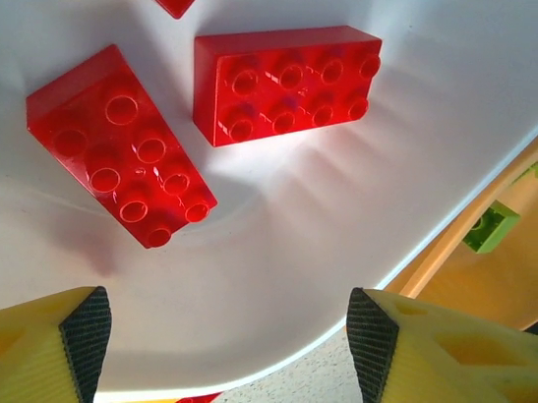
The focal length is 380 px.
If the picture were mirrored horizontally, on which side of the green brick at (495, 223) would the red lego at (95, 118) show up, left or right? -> right
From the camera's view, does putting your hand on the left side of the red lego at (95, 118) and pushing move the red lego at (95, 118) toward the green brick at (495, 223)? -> yes
